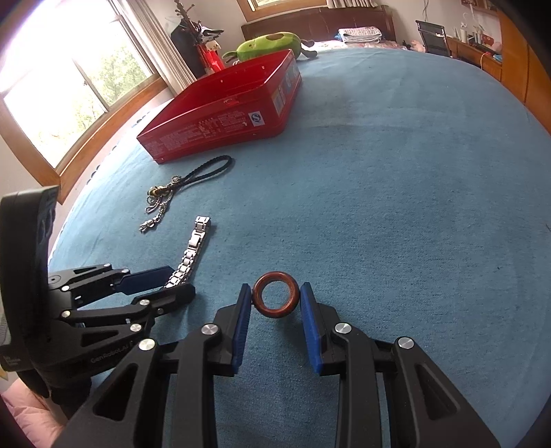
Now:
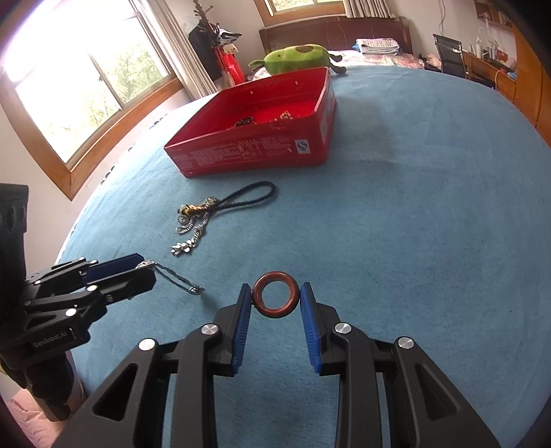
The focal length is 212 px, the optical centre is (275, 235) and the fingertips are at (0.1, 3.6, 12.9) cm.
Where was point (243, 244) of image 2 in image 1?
[199, 213]
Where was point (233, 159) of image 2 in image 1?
[196, 139]
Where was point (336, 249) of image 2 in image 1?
[284, 205]
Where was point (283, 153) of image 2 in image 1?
[240, 128]
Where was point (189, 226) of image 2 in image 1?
[156, 205]
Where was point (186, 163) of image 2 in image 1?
[157, 150]
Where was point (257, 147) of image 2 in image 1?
[216, 125]
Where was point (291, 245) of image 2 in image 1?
[240, 207]
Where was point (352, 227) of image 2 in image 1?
[301, 184]
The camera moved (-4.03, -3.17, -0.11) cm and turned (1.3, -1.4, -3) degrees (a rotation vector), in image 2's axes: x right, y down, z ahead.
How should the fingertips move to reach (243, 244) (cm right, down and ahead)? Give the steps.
Same point in image 1: (199, 213)
Lens distortion: too large to triangulate
Estimated depth ~ 21.3 cm
Right of the camera = (x - centre x) * depth / focal length = (243 - 275) * 21.3 / 212 = -3.2 cm
Down from the camera = (y - centre y) * depth / focal length = (244 - 235) * 21.3 / 212 = 0.9 cm
From the fingertips = (right, down, depth) - fingertips = (-3.2, 0.9, 21.3) - (0.1, 3.6, 12.9) = (-3.3, -2.7, 8.4) cm
Is that point where the fingertips would close? no
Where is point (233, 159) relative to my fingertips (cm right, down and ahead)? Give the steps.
Same point in image 1: (196, 139)
Lens distortion: too large to triangulate
Estimated depth ~ 27.1 cm
Right of the camera ~ -5.7 cm
Down from the camera ~ -10.3 cm
From the fingertips = (right, down, depth) - fingertips = (-5.7, -10.3, 27.1) - (0.1, 3.6, 12.9) = (-5.8, -13.9, 14.2) cm
Is that point where the fingertips would close? no
